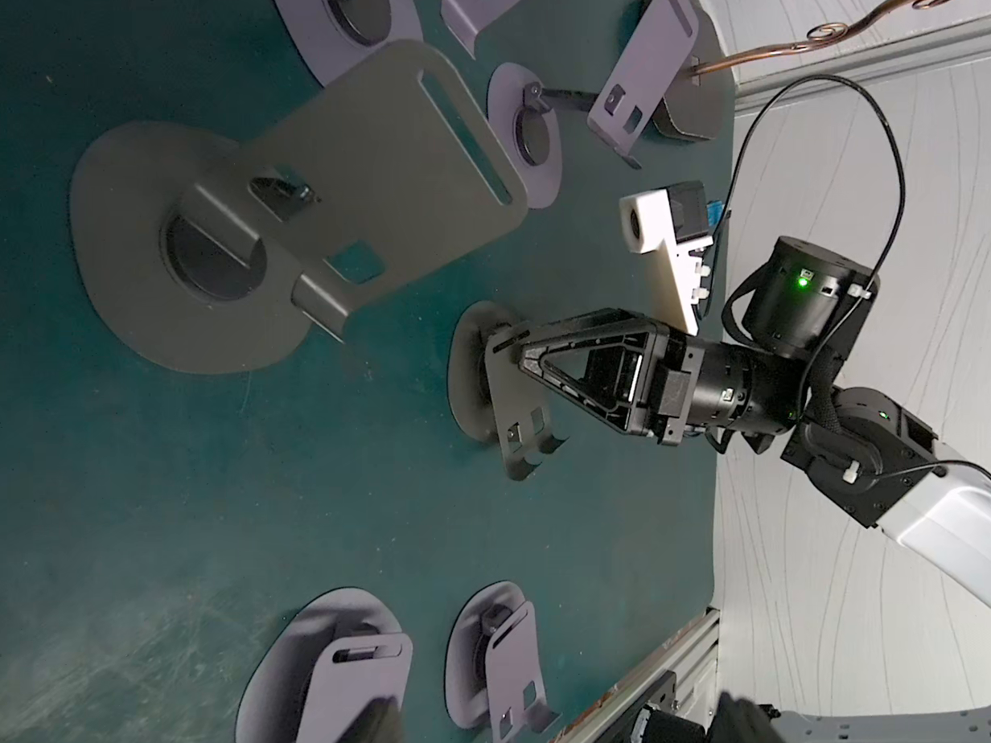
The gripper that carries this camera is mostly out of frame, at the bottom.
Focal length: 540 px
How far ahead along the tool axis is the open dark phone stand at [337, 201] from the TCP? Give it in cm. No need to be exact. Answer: 11
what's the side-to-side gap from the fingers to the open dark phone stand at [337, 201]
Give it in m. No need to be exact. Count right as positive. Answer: -0.07
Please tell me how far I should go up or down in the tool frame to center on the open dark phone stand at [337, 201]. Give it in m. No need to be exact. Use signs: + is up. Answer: 0.07
